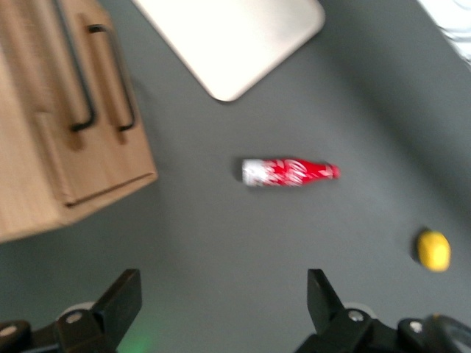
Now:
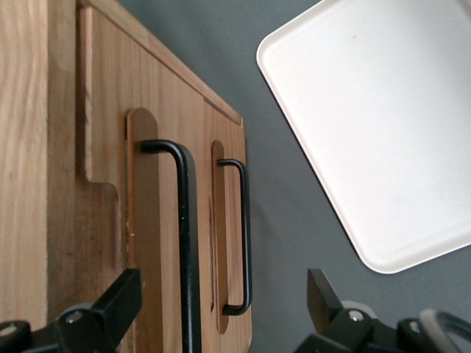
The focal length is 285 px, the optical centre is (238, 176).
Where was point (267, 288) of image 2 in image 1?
[158, 138]
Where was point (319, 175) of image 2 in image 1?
[174, 46]
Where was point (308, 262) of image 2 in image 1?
[181, 110]
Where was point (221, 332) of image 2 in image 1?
[121, 143]
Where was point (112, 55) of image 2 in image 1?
out of view
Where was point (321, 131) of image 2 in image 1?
[168, 12]
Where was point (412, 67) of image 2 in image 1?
out of view
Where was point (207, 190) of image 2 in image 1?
[84, 45]
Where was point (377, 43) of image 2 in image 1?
out of view
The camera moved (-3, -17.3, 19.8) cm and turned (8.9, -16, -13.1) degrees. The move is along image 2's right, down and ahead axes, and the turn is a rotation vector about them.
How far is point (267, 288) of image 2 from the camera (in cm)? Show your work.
In image 1: (158, 138)
Lens distortion: small
Corrected for the turn = (158, 138) rotated by (-8.9, 16, 13.1) degrees = (245, 175)
Shift in y = 175 − 288 = -113 px
Pixels from centre = 175 − 176 = -1 px
Depth = (focal length × move down − pixels from centre × move ahead) / shift = (285 × (-17.3) − (-1) × 19.8) / (-113) = (-4930.5 − (-19.8)) / (-113) = -4910.7 / (-113) = 43.5 cm
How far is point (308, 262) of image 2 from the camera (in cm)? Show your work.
In image 1: (181, 110)
Lens distortion: small
Corrected for the turn = (181, 110) rotated by (-8.9, 16, 13.1) degrees = (272, 154)
Shift in y = 154 − 262 = -108 px
Pixels from centre = 154 − 176 = -22 px
Depth = (focal length × move down − pixels from centre × move ahead) / shift = (285 × (-17.3) − (-22) × 19.8) / (-108) = (-4930.5 − (-435.6)) / (-108) = -4494.9 / (-108) = 41.6 cm
